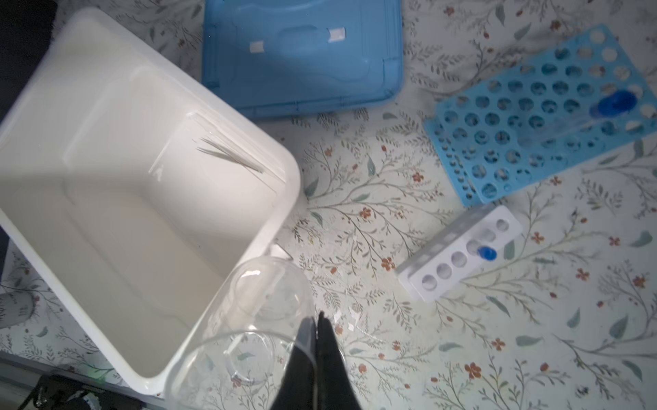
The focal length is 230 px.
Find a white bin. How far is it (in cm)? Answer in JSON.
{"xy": [281, 219], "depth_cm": 19.2}
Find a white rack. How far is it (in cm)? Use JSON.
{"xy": [459, 255], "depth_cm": 27.9}
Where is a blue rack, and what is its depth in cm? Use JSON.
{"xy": [533, 117], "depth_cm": 27.0}
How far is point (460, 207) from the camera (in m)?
0.324
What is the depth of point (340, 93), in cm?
36.7
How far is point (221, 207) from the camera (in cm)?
39.1
